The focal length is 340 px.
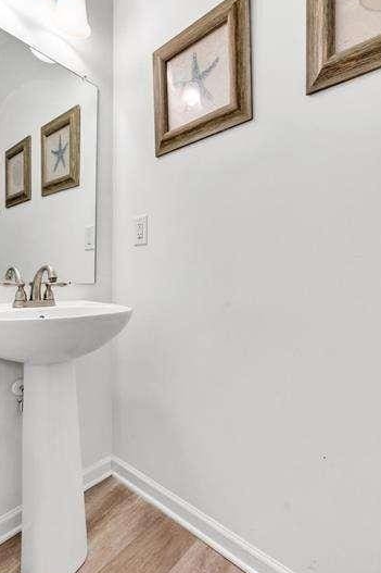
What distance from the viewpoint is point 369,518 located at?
81 cm

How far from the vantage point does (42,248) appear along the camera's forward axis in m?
1.19

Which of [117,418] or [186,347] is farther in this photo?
[117,418]

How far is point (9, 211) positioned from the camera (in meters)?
1.10

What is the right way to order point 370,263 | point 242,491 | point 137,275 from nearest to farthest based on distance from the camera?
1. point 370,263
2. point 242,491
3. point 137,275

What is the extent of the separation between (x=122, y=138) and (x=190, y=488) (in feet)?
4.42

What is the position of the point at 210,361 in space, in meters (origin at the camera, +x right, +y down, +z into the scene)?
(0.06, 0.24, 1.11)

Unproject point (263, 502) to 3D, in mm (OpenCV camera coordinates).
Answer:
(209, 624, 994)

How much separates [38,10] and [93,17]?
26cm

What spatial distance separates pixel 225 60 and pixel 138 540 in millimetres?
1547

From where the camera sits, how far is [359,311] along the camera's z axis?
2.65 feet

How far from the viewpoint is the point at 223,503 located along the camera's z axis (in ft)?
3.57

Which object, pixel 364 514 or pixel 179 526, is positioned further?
pixel 179 526

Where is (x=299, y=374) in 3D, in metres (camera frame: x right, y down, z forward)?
(0.29, 0.23, 0.91)

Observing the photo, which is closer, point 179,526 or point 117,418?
point 179,526

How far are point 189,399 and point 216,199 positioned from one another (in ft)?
2.21

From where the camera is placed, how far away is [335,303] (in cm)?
84

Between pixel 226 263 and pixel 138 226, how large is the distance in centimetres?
44

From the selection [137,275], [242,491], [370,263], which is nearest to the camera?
[370,263]

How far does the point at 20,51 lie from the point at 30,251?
657 millimetres

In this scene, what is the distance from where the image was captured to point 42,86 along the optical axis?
1.17 m

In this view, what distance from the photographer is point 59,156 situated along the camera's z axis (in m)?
1.23

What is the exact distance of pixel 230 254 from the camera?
3.40 ft
